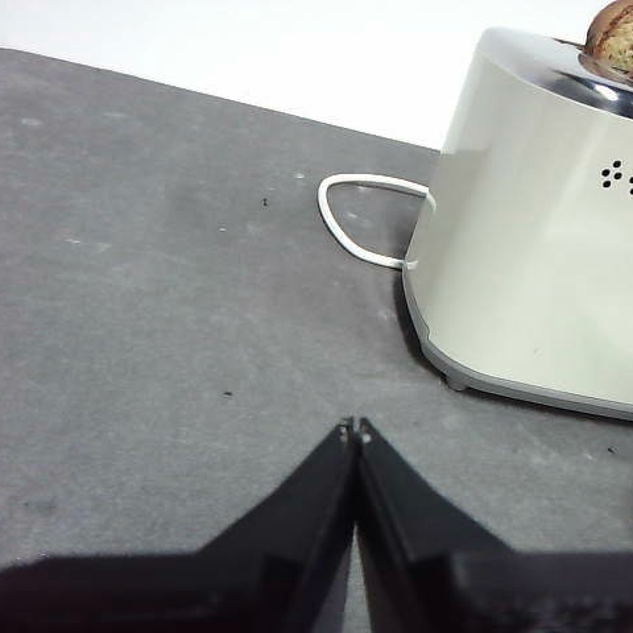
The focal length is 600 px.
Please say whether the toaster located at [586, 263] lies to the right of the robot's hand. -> Yep
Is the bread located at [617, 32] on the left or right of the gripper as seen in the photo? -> Right
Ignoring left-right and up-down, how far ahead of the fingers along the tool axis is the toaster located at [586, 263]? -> 0.169m
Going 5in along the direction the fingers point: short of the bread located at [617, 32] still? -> Yep
